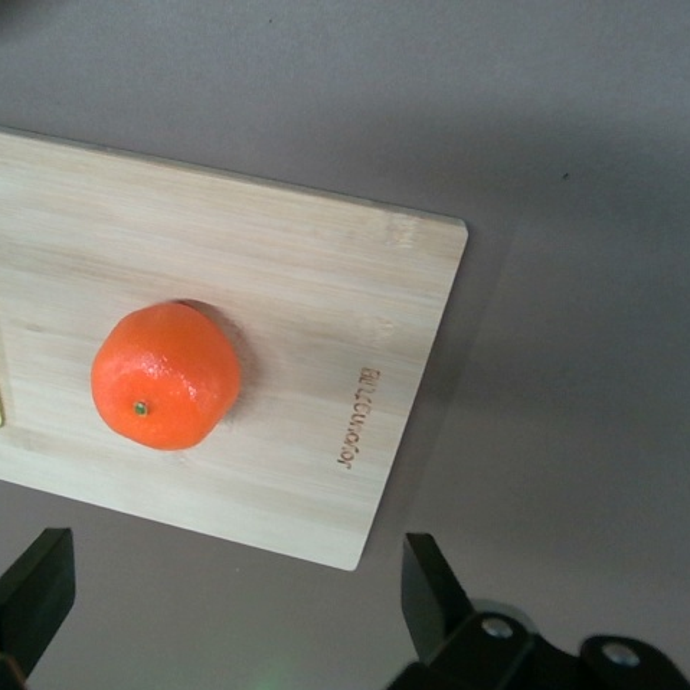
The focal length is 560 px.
width (the small orange) (cm) ... 7.4
the wooden board z-depth (cm) ... 28.6
